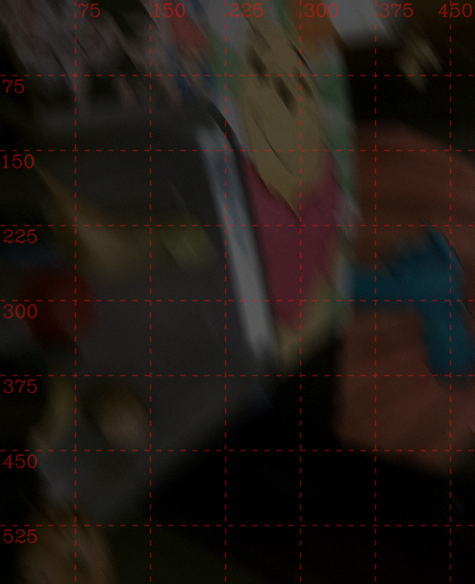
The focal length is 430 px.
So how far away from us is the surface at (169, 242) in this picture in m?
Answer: about 0.237 m
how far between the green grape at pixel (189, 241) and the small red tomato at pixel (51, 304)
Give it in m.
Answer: about 0.112 m
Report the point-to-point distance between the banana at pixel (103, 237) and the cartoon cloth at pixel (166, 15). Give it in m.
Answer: about 0.166 m
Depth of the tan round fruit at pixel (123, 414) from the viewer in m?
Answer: about 0.197 m
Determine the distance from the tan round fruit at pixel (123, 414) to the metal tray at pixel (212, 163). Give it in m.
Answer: about 0.165 m
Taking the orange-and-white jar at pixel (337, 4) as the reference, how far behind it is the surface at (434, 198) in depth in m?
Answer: about 0.297 m
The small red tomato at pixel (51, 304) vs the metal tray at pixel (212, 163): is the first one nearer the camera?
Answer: yep
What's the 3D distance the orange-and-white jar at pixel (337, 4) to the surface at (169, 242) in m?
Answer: about 0.291 m
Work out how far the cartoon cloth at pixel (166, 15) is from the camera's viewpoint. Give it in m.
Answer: about 0.230 m
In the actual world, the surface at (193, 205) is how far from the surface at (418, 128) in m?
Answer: about 0.519 m
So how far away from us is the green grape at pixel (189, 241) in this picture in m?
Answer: about 0.235 m
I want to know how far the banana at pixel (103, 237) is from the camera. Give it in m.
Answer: about 0.176 m
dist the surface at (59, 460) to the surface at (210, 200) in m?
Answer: about 0.182 m
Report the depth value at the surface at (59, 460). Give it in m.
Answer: about 0.189 m
